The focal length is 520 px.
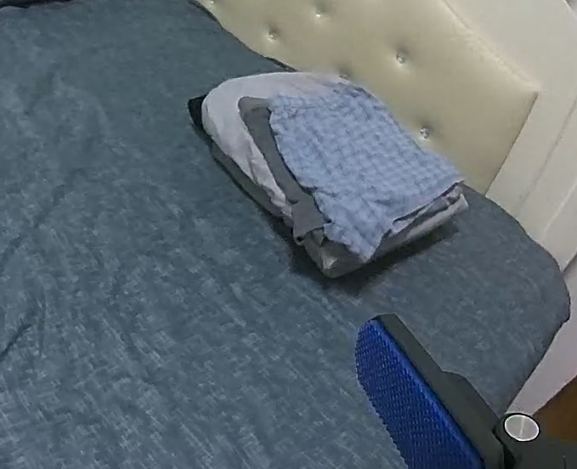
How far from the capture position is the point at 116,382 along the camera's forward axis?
0.48m

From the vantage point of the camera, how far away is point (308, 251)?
2.043ft

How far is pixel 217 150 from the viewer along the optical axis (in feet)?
2.57

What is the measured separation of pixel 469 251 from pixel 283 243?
28.6 cm

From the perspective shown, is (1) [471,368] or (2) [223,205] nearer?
(1) [471,368]

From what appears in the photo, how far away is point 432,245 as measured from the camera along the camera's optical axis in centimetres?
74.0

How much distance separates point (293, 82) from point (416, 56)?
0.25 m

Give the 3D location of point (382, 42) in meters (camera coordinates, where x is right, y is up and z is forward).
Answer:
(0.183, 0.334, 0.894)

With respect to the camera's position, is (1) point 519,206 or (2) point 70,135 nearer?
(2) point 70,135

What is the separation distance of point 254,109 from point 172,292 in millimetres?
275

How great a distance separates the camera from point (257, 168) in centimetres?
66.7

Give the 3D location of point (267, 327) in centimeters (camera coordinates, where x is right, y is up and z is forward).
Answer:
(-2.1, -10.4, 58.6)

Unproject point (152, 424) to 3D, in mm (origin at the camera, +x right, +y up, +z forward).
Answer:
(-117, -180, 458)

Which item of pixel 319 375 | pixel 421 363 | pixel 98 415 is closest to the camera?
pixel 421 363

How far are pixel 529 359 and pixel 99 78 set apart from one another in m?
0.84

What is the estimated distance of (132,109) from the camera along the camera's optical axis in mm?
830

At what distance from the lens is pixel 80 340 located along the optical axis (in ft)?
1.65

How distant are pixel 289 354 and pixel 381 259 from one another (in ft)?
0.67

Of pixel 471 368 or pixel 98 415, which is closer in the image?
pixel 98 415

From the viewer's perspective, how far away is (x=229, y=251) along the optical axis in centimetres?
65.5

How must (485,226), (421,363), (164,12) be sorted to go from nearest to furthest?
(421,363) → (485,226) → (164,12)

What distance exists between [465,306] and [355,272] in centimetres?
16.1

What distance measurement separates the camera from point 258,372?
53.8 cm
